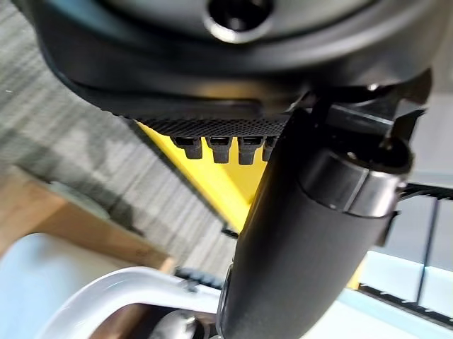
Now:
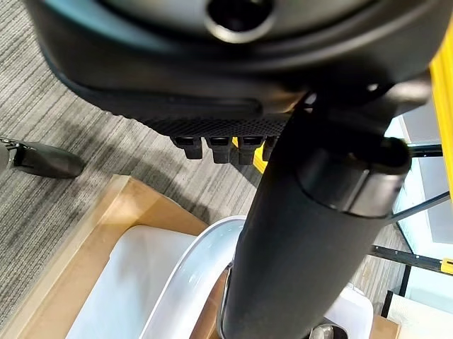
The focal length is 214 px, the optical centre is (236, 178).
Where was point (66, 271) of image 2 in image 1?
out of view
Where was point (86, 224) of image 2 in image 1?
out of view
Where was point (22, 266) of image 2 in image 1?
out of view
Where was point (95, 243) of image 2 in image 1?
out of view
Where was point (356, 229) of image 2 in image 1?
on the gripper
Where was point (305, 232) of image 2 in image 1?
on the gripper
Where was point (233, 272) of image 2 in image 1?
on the gripper
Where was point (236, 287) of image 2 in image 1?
on the gripper
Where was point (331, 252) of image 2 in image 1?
on the gripper
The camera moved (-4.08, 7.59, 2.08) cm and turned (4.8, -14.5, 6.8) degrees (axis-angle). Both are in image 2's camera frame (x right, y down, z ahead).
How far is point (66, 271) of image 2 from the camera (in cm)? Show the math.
Match in image 1: out of view, so can't triangulate
Depth by eye ≈ 39.1 cm
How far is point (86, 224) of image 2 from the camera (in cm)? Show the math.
Match in image 1: out of view, so can't triangulate
Depth by eye ≈ 46.6 cm
